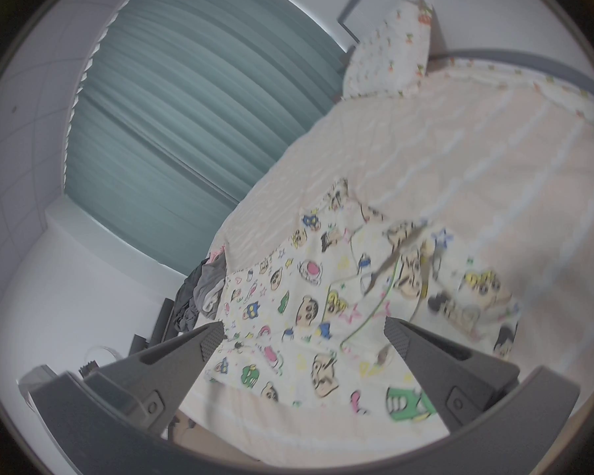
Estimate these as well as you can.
From the camera's point of view, is point [244, 288] more than 4 feet away? Yes or no? no
what's the real distance point [396, 309] to point [276, 140]
Tell me briefly. Roughly 5.2 feet in a straight line.
What depth would a depth sensor at the camera report for point [218, 121]? Tell me briefly. 4.0 feet or so.
Of point [426, 138] and point [230, 222], which one is farther from the camera? Tell me briefly. Point [230, 222], by depth.
I want to know how far point [276, 140] is from the camera. Tell me briefly. 4.6 feet or so.
When you look at this picture and think about how far things are from the camera, which would you say is nearer, point [246, 153] or point [396, 309]? Tell me briefly. Point [396, 309].
